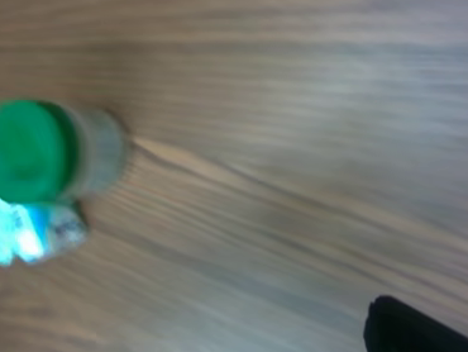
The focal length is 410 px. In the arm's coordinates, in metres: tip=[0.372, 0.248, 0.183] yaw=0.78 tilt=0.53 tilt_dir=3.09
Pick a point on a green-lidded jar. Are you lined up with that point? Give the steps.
Green-lidded jar: pixel (55, 144)
Where the gripper would land: (280, 207)
Offset right in the picture ≈ -0.117 m
Offset up in the picture ≈ 0.038 m
Picture right, in the arm's axes = (cos(yaw), sin(yaw)) = (cos(0.78), sin(0.78)) = (0.711, 0.703)
Picture up, in the arm's axes = (-sin(yaw), cos(yaw)) = (-0.703, 0.711)
Move = offset right × picture right + offset up × picture up = -0.117 × (0.711, 0.703) + 0.038 × (-0.703, 0.711) = (-0.110, -0.055) m
Goal = tip + move = (0.372, 0.248) + (-0.110, -0.055) = (0.262, 0.193) m
Length of the move = √((-0.110)² + (-0.055)²) = 0.123 m
Lined up (within 0.02 m)? 0.123 ≥ 0.02, so no
